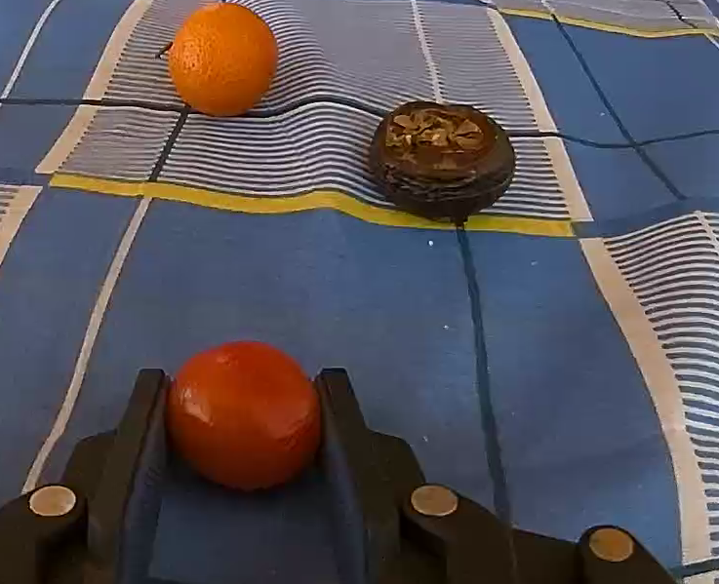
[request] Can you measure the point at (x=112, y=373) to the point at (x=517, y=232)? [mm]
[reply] 118
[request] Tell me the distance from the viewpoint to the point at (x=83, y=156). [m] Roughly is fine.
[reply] 0.18
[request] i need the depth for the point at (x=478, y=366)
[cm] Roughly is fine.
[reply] 14
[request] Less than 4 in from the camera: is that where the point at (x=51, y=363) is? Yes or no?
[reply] no
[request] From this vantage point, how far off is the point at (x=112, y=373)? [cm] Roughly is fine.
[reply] 13
